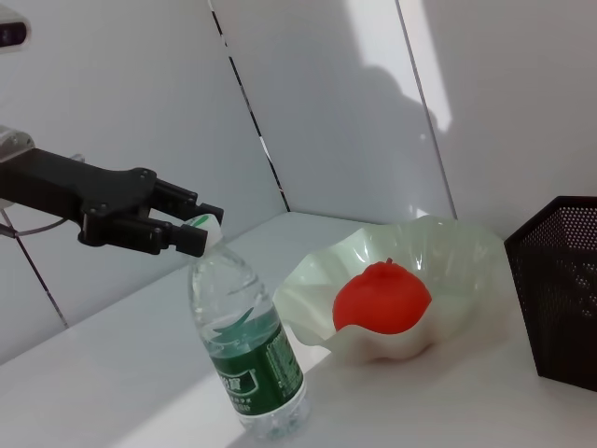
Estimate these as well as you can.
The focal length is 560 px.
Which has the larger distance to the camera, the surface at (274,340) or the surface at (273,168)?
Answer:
the surface at (273,168)
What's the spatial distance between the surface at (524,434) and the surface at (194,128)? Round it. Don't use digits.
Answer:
sixty-nine centimetres
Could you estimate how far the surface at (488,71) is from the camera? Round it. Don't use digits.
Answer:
fifty-three centimetres
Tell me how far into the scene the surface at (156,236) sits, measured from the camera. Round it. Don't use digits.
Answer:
thirty-seven centimetres
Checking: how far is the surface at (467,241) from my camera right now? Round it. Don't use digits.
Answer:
fifty-six centimetres
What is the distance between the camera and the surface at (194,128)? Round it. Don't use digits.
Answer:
ninety-one centimetres
